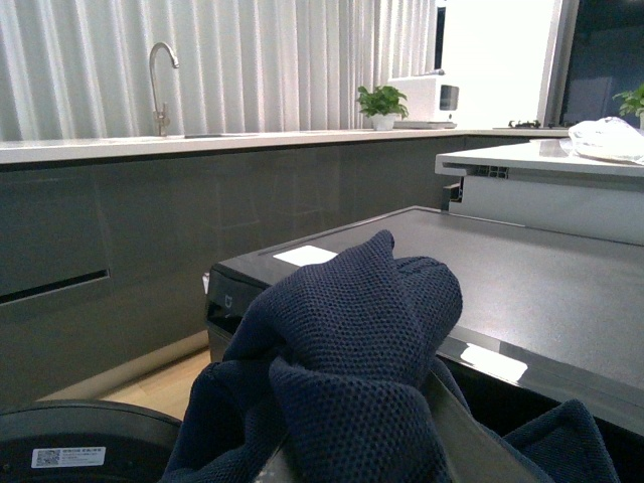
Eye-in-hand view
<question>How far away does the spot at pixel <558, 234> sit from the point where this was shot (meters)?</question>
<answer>0.688 m</answer>
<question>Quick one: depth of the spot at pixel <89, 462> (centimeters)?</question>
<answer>44.1 cm</answer>
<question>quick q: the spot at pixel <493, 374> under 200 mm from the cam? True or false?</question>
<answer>false</answer>
